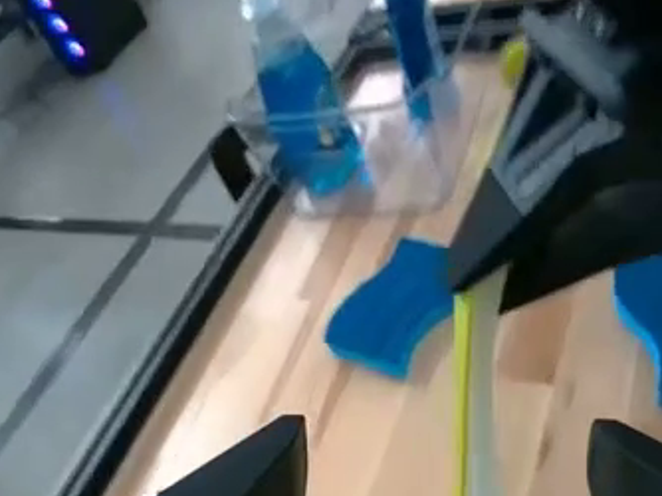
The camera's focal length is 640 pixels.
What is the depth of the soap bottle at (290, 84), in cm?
53.5
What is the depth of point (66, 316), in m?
2.053
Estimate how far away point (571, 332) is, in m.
0.409
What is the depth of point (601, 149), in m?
0.160
